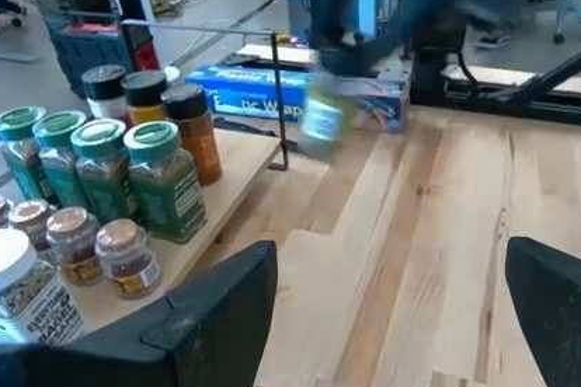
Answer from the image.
Q: In this wrist-cam shot, is the green-lidded jar at [163, 163] right of the fingers?
[a] No [b] Yes
A: [a] No
Q: Which side of the fingers is the green-labelled spice jar at [13, 122] on, and how far over?
[a] right: 30.9 cm [b] left: 30.9 cm
A: [b] left: 30.9 cm
Q: Given the gripper's current pointing direction, how far ahead of the fingertips is the green-lidded jar at [163, 163]?
[a] 117.7 cm [b] 26.6 cm [c] 55.9 cm
A: [b] 26.6 cm
Q: How far off is the green-labelled spice jar at [13, 122] from whoever took this picture?
[a] 166.3 cm [b] 81.9 cm [c] 40.3 cm
A: [c] 40.3 cm
